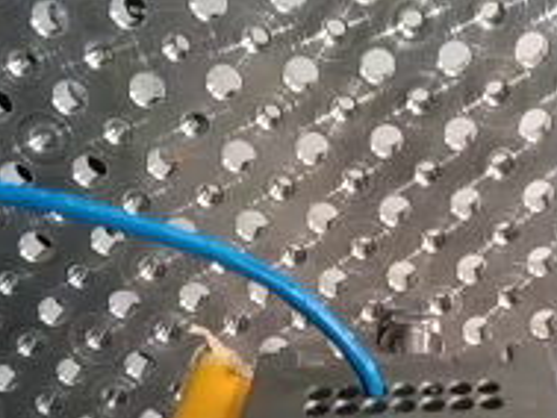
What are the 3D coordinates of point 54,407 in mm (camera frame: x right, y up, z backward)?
(-67, -60, -278)

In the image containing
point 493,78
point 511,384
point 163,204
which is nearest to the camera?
point 511,384

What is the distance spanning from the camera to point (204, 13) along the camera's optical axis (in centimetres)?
23.1

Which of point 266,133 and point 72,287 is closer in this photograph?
point 266,133

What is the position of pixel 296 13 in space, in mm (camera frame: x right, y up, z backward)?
(5, 49, -228)

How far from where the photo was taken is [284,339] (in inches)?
10.26

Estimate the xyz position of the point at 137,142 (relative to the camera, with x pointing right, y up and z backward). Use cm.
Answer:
(-3.7, 1.7, -24.5)

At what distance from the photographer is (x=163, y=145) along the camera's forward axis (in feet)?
0.802

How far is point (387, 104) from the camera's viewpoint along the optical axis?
23.3 centimetres

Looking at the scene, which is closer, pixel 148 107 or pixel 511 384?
pixel 511 384

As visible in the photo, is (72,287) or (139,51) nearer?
(139,51)

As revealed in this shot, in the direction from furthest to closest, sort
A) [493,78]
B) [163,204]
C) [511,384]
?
[163,204] > [493,78] > [511,384]

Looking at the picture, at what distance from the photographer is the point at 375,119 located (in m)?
0.235

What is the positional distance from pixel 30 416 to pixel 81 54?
112mm

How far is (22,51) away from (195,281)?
0.245 ft

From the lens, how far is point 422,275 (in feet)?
0.814

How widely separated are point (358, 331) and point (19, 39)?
0.389ft

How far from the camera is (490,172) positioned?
9.31 inches

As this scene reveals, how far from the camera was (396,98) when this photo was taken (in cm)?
23.2

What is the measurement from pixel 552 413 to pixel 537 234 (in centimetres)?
14.0

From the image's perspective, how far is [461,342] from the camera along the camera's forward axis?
254 millimetres

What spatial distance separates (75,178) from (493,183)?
0.113 metres

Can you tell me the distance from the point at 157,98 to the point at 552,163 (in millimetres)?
106
